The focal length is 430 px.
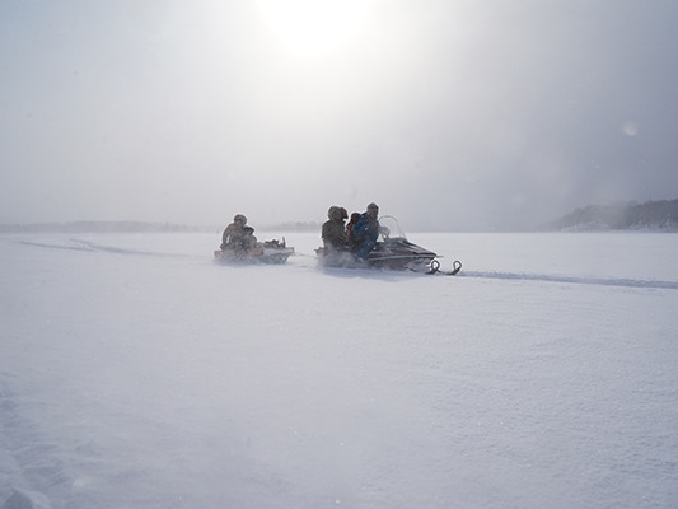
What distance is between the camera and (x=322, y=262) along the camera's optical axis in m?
13.2

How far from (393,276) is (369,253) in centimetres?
173

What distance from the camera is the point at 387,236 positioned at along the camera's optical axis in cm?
1252

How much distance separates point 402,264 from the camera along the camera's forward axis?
1189 centimetres

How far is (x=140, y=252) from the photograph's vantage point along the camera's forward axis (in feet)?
65.1

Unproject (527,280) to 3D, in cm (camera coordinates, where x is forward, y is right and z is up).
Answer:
(969, 427, -59)

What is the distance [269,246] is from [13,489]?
12557mm

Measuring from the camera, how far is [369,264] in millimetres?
12252

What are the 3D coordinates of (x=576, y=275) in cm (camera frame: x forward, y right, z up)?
(1062, 594, -53)

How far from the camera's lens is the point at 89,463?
2088 mm

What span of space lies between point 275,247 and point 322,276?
4.31 m

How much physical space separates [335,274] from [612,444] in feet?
29.7

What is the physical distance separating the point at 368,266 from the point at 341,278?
90.9 inches

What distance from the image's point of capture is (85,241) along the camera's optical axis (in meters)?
33.4

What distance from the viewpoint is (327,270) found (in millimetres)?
12203

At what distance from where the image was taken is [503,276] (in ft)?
34.2

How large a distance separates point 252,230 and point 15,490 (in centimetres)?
1310

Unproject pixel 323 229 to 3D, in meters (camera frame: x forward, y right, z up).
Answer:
(12.88, -0.45, 0.74)
